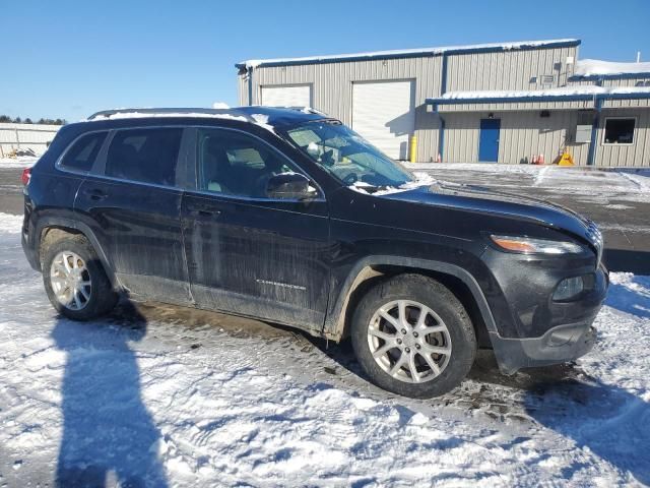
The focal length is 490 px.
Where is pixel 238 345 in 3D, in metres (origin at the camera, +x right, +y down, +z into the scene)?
(-0.72, 0.83, 4.03)

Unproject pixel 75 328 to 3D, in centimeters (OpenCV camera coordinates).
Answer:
(-220, 75, 431)

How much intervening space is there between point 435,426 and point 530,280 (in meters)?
1.05

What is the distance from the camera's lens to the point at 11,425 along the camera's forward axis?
9.53 feet

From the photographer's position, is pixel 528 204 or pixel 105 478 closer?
pixel 105 478

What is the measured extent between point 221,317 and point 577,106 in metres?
24.6

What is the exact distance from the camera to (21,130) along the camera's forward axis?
112 feet

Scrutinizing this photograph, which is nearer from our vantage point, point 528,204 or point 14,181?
point 528,204

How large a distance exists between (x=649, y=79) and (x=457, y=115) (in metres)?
9.36

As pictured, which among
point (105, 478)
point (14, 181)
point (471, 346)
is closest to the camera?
point (105, 478)

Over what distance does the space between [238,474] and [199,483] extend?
193 mm

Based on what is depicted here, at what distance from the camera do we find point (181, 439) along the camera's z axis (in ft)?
9.11

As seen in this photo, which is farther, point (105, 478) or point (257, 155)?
point (257, 155)

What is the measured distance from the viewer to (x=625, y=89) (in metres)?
23.3

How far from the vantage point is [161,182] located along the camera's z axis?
393 cm

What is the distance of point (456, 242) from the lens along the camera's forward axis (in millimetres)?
3010

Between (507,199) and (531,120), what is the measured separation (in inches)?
1002

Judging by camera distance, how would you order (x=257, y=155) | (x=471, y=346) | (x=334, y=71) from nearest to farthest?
1. (x=471, y=346)
2. (x=257, y=155)
3. (x=334, y=71)

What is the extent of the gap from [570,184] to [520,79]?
12168 mm

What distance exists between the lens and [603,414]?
3096 mm

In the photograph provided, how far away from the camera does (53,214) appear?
4402mm

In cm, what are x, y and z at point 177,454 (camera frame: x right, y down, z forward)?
(-80, 114, 264)

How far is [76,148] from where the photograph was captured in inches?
174
